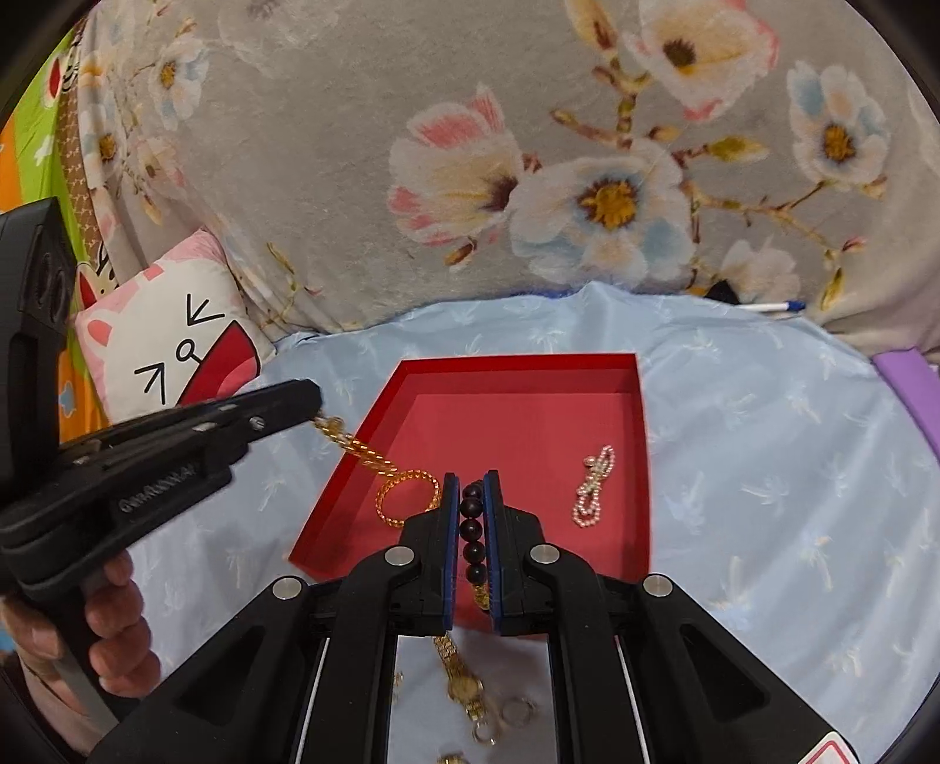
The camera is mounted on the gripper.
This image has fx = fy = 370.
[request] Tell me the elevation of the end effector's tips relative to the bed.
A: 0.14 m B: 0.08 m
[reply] A
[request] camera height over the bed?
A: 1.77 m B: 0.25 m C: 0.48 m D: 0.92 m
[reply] B
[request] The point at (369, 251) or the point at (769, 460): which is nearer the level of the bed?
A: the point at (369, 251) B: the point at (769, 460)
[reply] B
